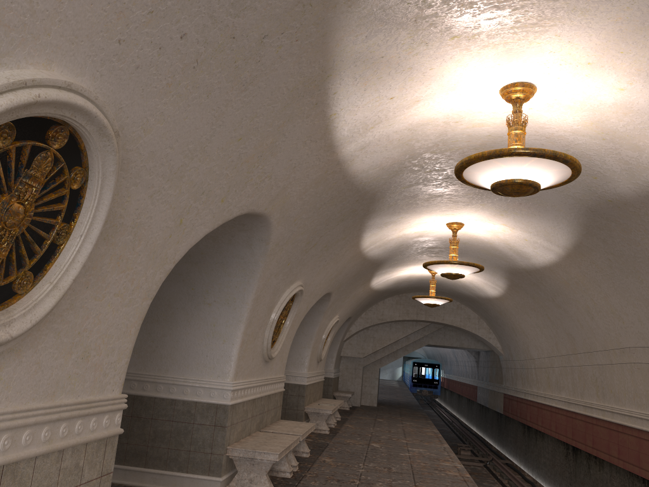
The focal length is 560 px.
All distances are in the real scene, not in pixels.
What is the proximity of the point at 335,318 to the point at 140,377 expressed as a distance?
7636 millimetres

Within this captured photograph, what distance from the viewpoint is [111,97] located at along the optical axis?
2.60 meters

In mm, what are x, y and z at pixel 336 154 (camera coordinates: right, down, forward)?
(110, -838, 5288)

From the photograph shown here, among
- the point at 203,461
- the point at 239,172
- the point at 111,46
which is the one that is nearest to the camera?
the point at 111,46

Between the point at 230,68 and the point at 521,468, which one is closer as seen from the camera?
the point at 230,68

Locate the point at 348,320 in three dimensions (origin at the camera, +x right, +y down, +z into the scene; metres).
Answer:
(0.76, 2.39, 17.46)

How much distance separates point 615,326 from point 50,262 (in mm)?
8640

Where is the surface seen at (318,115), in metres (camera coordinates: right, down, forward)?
(-0.05, -1.00, 4.38)

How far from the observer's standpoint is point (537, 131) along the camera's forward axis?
562cm

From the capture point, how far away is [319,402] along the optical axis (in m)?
13.8

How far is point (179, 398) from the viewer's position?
645 cm

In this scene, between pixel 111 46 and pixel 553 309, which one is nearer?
pixel 111 46

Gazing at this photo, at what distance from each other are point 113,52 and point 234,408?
4.99 metres

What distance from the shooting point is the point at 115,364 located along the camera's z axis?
365 centimetres

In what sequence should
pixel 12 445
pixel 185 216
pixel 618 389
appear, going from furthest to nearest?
pixel 618 389
pixel 185 216
pixel 12 445

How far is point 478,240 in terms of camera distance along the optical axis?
10.4 m

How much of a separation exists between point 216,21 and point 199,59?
22cm

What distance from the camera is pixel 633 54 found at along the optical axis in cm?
407

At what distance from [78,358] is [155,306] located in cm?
347

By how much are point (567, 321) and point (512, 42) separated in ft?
26.7

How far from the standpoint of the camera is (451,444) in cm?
2099

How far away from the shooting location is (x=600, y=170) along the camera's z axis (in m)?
5.97
